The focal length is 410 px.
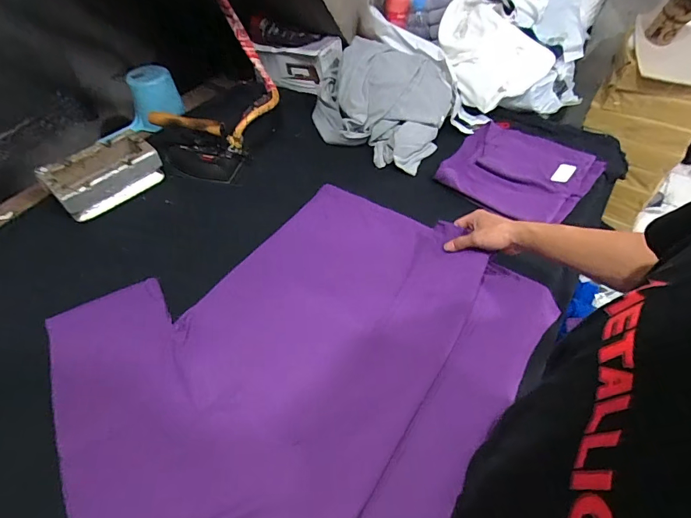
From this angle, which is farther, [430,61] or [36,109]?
[36,109]

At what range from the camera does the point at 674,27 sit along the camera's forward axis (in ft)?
3.830

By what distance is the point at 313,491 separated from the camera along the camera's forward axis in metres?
0.549

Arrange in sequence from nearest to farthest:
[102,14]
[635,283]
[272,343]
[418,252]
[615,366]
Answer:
[615,366] < [635,283] < [272,343] < [418,252] < [102,14]

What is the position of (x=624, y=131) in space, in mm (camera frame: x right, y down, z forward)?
(890, -405, 1319)

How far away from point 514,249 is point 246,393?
479 millimetres

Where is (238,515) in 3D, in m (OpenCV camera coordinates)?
(-0.137, 0.329, 0.531)

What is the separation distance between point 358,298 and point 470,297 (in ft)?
0.630

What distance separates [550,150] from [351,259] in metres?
0.533

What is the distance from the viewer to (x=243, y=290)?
723 millimetres

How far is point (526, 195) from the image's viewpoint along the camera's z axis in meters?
0.878

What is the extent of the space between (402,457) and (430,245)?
13.98 inches

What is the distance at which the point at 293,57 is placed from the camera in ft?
3.545

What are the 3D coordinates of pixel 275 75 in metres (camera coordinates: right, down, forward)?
(-0.187, -0.494, 1.112)

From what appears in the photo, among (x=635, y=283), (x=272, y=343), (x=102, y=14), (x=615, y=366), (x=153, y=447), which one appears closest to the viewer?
(x=615, y=366)

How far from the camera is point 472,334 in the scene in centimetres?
68.7

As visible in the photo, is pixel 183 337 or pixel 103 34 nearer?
pixel 183 337

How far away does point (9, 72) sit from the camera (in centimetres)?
109.5

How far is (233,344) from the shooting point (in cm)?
66.5

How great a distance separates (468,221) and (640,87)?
0.968 metres

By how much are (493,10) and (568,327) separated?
784 millimetres

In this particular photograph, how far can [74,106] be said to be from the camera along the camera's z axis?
50.15 inches

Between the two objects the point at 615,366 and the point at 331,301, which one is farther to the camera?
the point at 331,301
